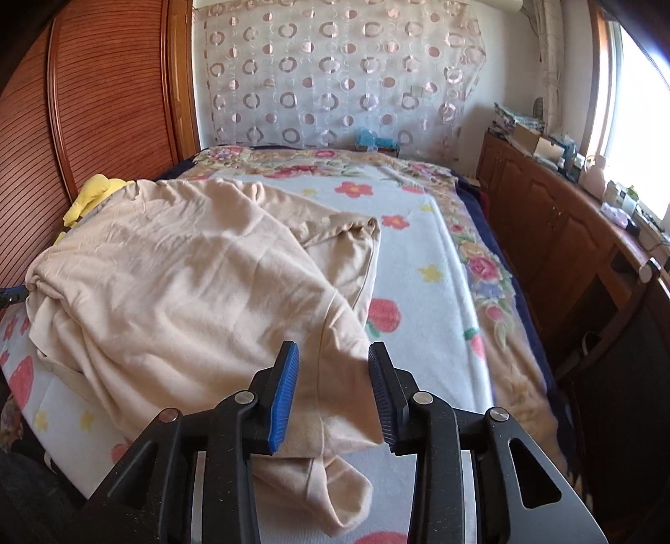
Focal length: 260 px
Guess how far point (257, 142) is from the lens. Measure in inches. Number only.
73.5
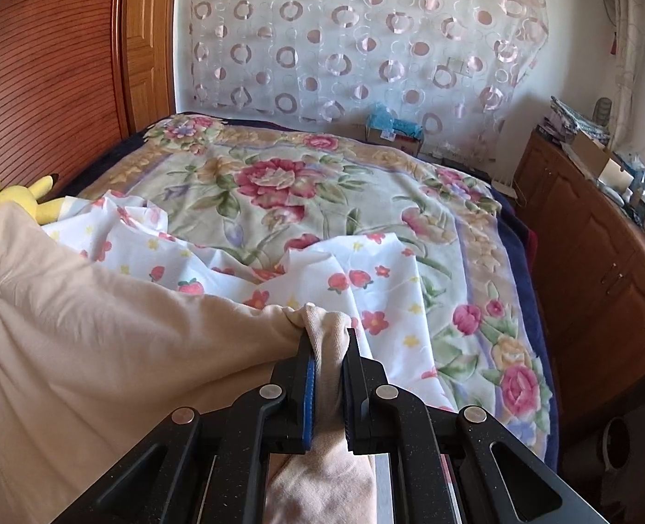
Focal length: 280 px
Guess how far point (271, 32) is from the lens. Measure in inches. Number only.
49.5
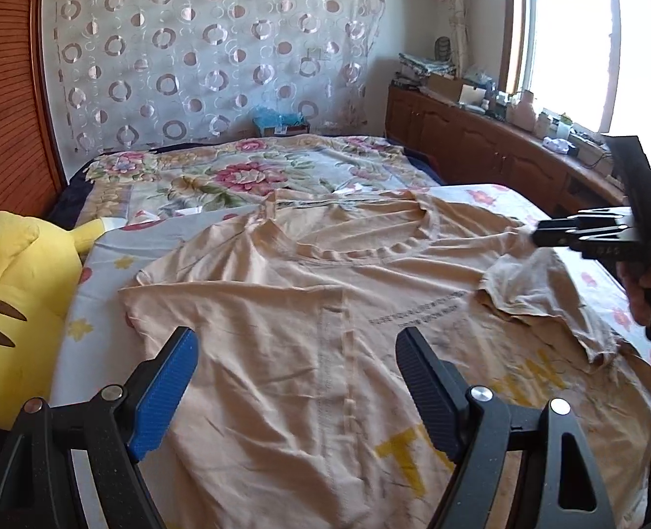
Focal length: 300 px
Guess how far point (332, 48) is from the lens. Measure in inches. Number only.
63.7
